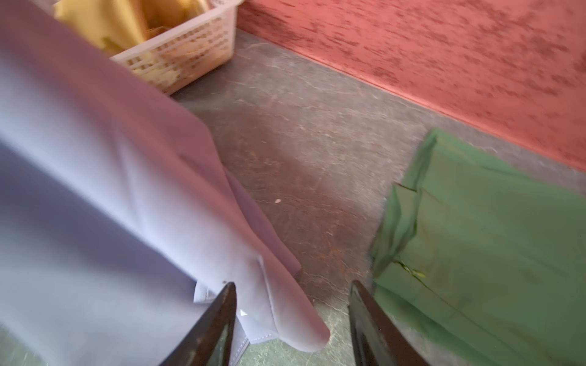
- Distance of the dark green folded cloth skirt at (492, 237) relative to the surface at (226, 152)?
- ~35.9 cm
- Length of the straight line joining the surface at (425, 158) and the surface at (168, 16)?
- ~49.0 cm
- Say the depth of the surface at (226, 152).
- ~32.2 cm
